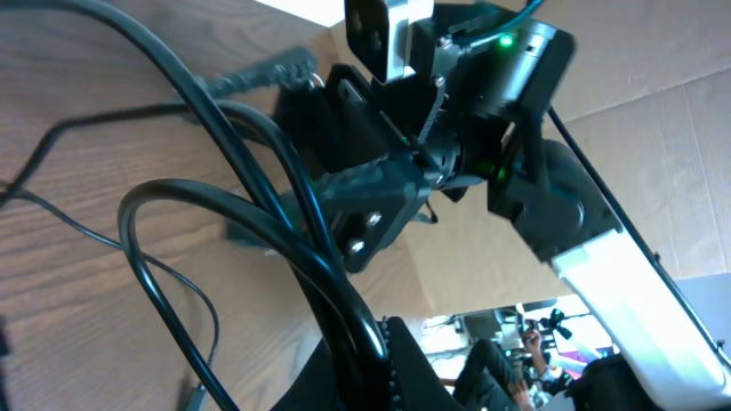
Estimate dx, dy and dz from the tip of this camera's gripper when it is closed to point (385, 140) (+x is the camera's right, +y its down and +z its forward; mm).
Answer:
(10, -66, 90)

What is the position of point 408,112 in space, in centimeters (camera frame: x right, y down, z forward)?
(2.2, -5.1, 20.2)

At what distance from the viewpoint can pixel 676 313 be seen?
0.879ft

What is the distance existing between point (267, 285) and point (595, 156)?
2.390ft

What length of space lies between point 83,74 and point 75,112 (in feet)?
0.141

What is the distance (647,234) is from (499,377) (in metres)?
1.388

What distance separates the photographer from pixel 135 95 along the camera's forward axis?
392 mm

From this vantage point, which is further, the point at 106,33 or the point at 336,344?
the point at 106,33

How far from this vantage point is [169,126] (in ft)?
1.385

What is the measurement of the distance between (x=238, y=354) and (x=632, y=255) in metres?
0.396

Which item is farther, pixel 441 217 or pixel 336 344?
pixel 441 217

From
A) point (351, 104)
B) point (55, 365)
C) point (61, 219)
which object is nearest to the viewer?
point (351, 104)

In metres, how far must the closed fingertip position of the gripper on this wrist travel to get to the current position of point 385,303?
0.727

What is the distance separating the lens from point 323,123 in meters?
0.227

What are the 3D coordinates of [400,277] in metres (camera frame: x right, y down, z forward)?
(0.079, 0.176, 0.911)

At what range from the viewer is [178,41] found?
0.467 meters

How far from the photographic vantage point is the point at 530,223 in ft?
0.808

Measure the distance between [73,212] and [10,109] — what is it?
91mm

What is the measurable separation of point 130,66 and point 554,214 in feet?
1.430

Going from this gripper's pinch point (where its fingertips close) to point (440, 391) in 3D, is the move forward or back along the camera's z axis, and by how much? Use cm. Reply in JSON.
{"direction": "back", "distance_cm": 3.4}

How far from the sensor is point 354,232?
0.583 feet

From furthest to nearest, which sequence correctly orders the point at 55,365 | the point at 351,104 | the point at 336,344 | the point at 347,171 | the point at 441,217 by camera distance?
the point at 441,217 > the point at 55,365 > the point at 351,104 > the point at 347,171 > the point at 336,344

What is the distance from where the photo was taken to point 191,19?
49.8 centimetres

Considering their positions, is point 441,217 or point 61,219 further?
point 441,217

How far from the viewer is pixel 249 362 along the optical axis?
0.433 m

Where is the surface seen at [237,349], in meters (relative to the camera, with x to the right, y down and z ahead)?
(-0.150, 0.165, 0.422)

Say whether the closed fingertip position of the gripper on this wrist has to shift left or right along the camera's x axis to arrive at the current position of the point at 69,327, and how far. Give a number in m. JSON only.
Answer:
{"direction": "left", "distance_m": 0.232}
